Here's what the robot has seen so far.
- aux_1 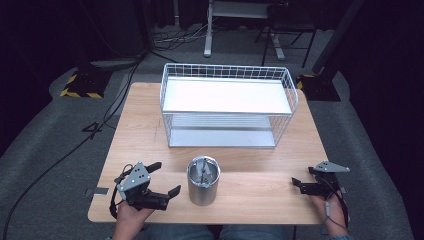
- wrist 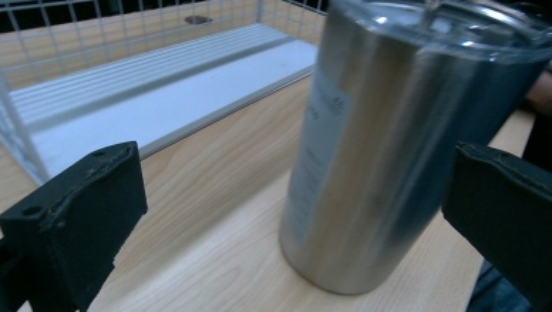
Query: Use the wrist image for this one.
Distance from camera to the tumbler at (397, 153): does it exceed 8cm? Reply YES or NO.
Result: YES
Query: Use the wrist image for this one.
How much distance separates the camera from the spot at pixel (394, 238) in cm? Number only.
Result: 16.6
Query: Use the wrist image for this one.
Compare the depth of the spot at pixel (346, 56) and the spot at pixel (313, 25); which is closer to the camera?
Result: spot at pixel (346, 56)
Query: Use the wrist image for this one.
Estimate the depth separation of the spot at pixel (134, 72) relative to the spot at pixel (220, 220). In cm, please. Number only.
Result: 12.0
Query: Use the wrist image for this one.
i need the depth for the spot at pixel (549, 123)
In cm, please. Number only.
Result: 40.6
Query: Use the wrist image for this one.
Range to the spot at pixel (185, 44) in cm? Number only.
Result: 42.3
